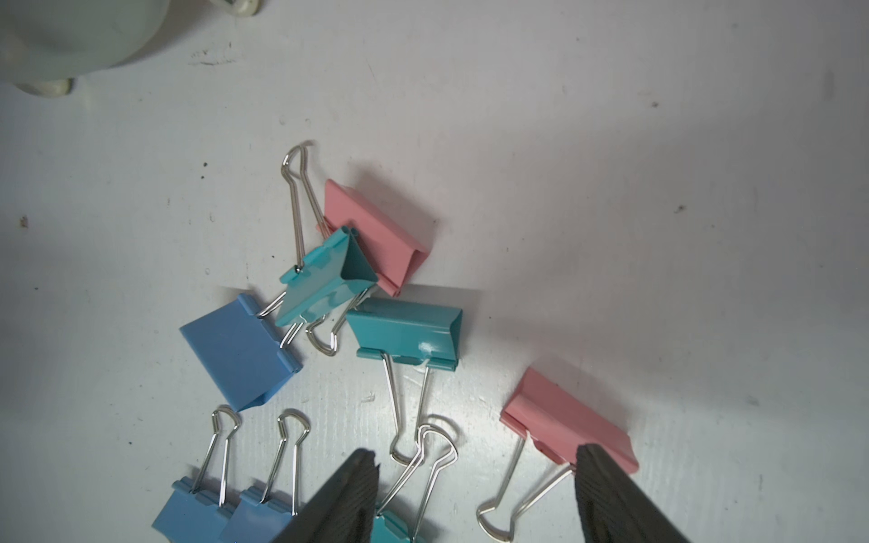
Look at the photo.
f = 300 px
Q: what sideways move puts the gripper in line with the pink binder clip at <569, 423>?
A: I'd say 42 mm right.
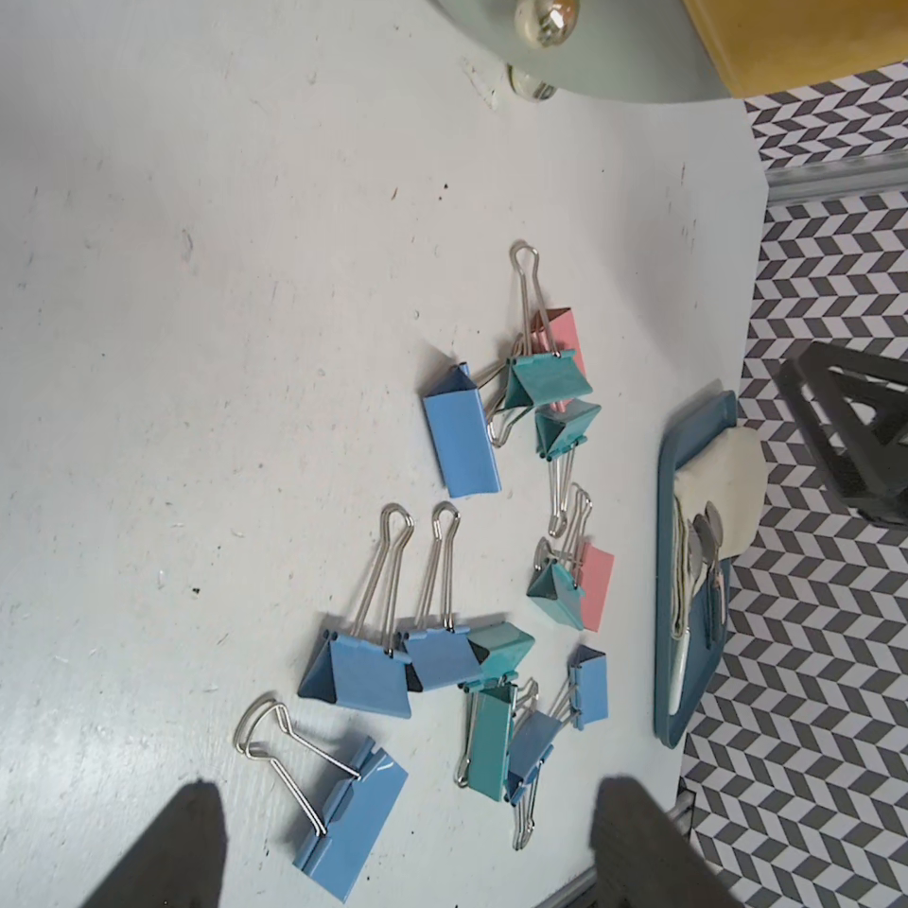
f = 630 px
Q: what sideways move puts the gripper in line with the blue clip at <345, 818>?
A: I'd say 13 mm left.
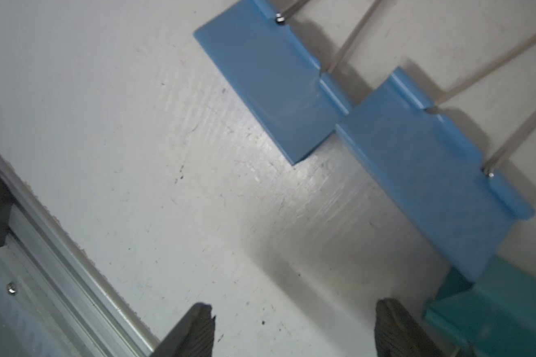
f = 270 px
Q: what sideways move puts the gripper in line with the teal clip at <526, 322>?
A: I'd say 58 mm right.
